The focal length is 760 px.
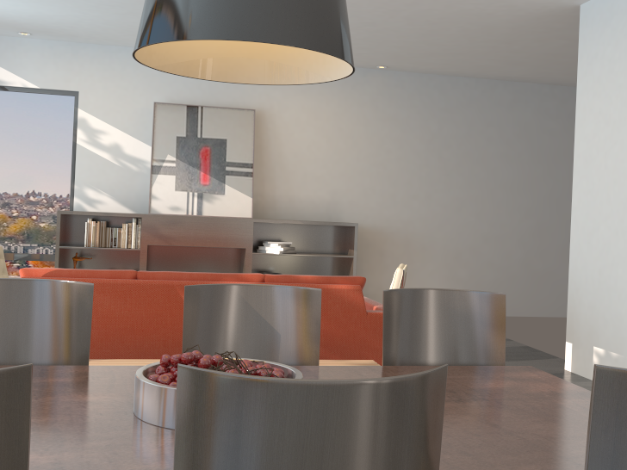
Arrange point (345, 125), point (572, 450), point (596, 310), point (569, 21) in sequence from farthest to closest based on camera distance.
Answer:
point (345, 125) > point (569, 21) > point (596, 310) > point (572, 450)

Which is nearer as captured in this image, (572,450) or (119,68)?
(572,450)

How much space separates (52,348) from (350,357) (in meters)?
2.56

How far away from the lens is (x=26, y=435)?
123cm

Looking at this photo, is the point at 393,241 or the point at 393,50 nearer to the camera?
the point at 393,50

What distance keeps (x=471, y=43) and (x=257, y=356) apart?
619 centimetres

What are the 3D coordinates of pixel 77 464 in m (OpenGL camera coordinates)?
(-0.46, -0.45, -1.53)

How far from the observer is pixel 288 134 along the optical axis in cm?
955

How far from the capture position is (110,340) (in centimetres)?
455

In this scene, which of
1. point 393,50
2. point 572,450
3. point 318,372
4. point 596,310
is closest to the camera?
point 572,450

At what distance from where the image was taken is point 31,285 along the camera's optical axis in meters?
2.62

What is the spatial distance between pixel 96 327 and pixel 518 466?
336 cm

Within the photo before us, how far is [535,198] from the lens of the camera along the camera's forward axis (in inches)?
402

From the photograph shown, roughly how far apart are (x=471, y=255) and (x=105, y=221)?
4.66m

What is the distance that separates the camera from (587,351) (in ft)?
20.3

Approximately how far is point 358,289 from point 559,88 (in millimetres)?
6684

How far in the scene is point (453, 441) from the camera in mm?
1782

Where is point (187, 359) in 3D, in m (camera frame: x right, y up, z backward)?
(-0.32, -0.31, -1.95)

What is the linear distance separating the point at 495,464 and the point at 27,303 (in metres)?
1.69

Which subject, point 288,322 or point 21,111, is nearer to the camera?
point 288,322

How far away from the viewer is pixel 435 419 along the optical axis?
4.37ft

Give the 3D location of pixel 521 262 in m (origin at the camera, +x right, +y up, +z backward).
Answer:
(2.79, -0.38, -10.20)

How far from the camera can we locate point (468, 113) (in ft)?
32.8
